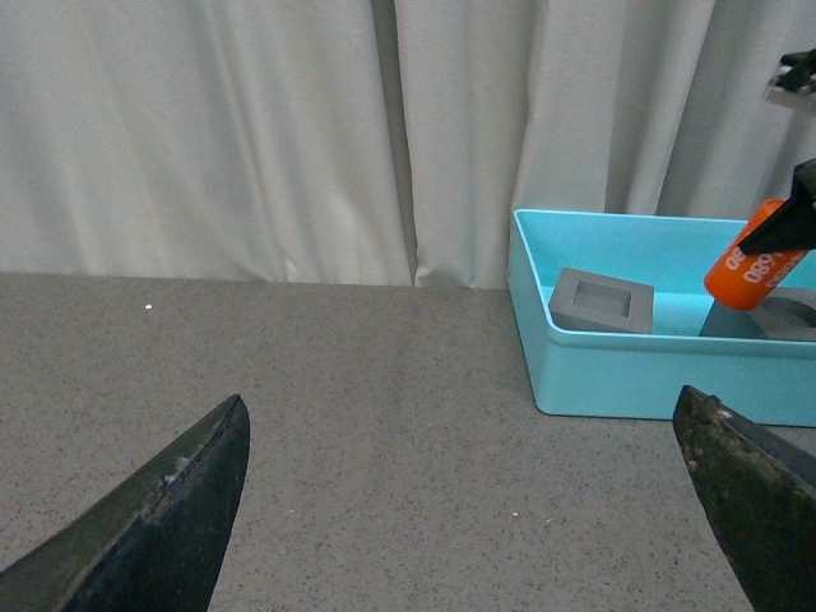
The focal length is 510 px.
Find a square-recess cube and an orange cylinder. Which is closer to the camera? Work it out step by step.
Square-recess cube: pixel (588, 302), depth ≈ 48.4 cm
Orange cylinder: pixel (741, 279), depth ≈ 42.2 cm
Comparison: 42.2 < 48.4
Closer to the camera: orange cylinder
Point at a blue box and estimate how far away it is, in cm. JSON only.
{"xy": [584, 372], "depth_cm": 42.7}
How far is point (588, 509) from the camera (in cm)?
38.6
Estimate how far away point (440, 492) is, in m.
0.397
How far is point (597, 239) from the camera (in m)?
0.613
